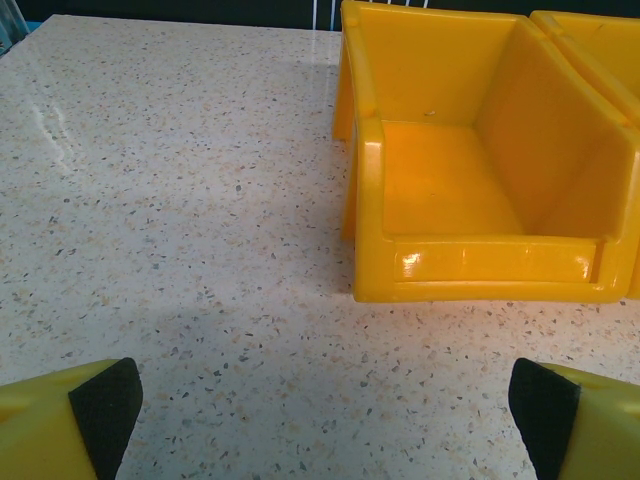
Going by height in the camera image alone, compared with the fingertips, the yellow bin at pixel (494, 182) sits higher.
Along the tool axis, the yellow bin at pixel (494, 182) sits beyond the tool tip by 17.8cm.
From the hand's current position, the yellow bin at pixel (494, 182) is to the right.
